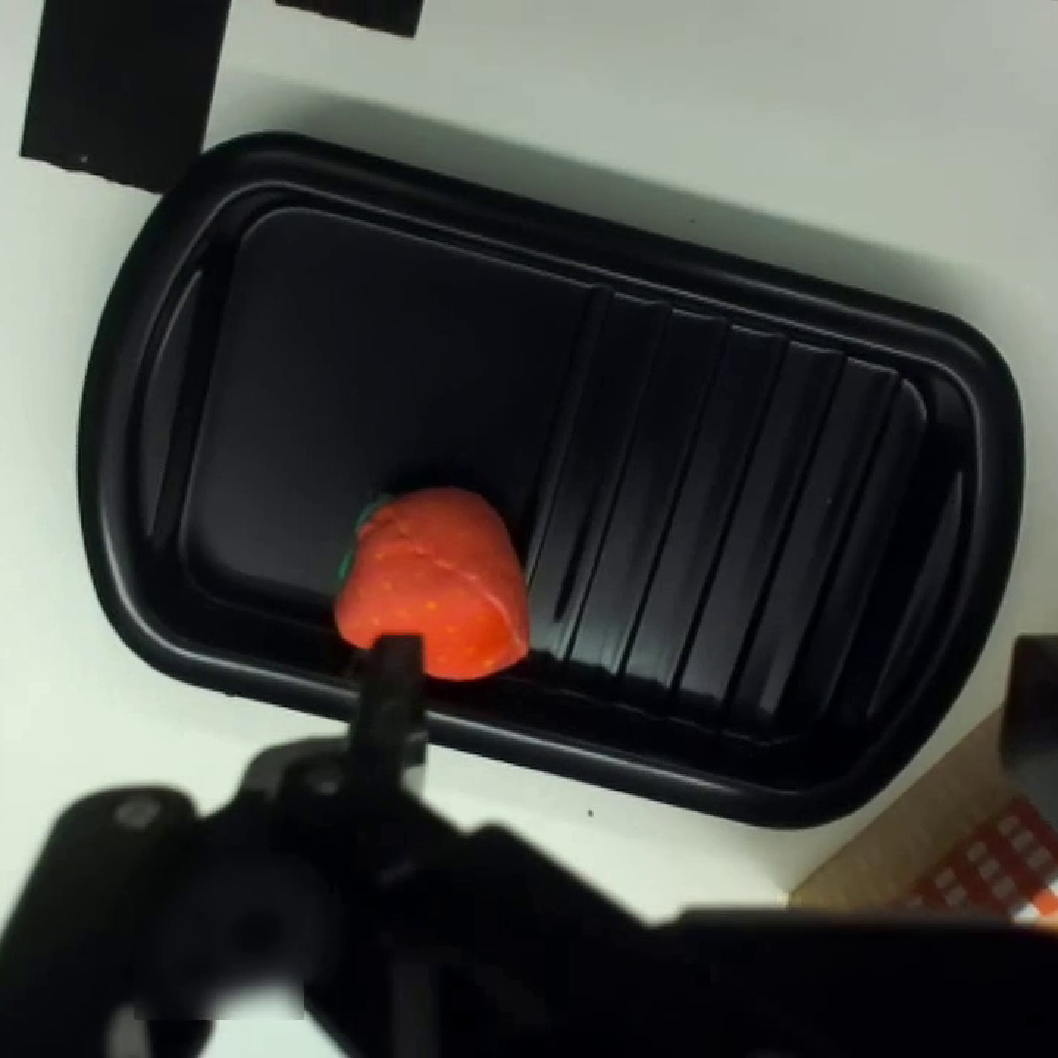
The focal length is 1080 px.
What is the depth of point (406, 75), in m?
0.30
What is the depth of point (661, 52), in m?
0.30
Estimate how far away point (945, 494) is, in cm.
30.4
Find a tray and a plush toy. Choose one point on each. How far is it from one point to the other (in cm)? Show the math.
Tray: pixel (381, 338), depth ~ 31.3 cm
Plush toy: pixel (440, 579), depth ~ 27.9 cm
Gap in the image plane ~ 7.1 cm
Depth gap = 31.3 - 27.9 = 3.4 cm
Total distance = sqrt(gap in the image plane**2 + depth gap**2) = sqrt(7.1**2 + 3.4**2) = 7.9 cm
